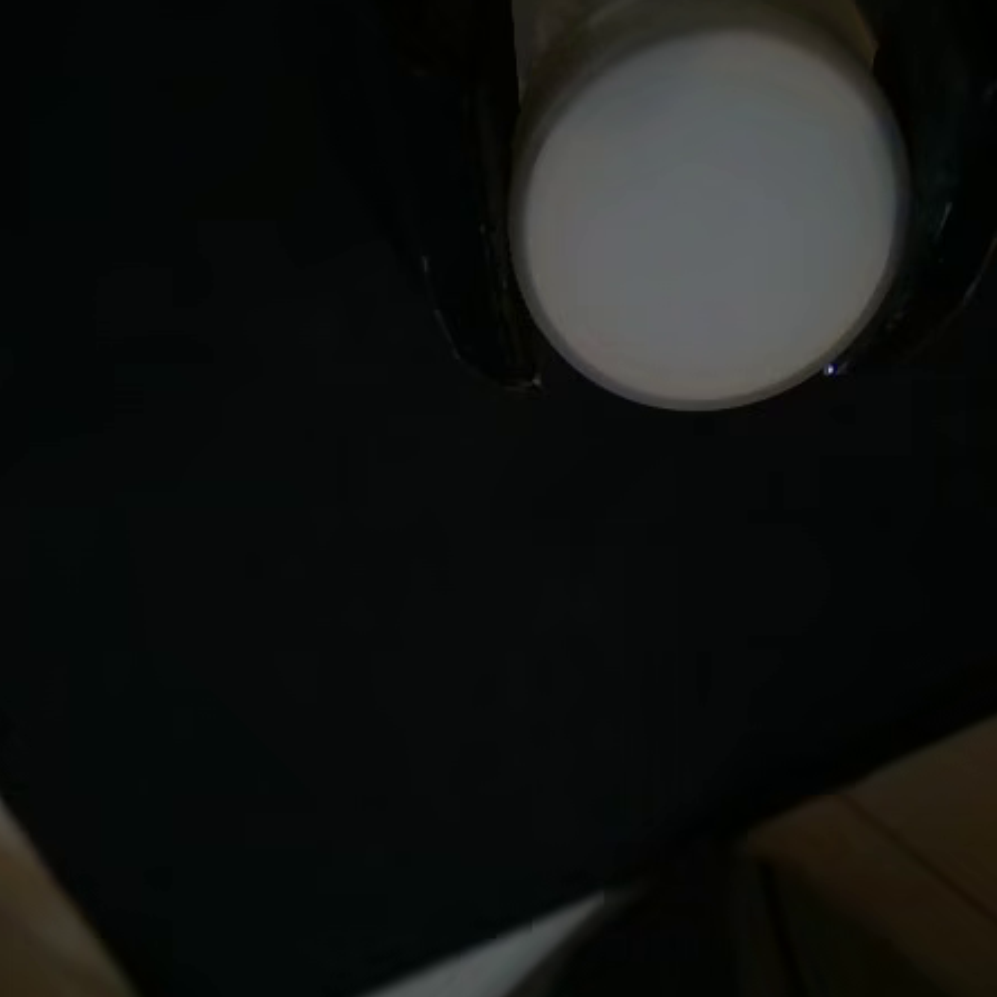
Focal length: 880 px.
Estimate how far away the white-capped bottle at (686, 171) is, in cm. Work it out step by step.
Actual size ≈ 3.3 cm
Opposite edges: (513, 171), (908, 171)
Apparent size = 908 − 513 = 395 px
Distance from the camera = focal length × actual size ÷ apparent size = 880 × 3.3 ÷ 395 = 7.4 cm
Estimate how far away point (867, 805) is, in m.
0.800
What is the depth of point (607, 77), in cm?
6.9
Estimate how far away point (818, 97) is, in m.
0.070
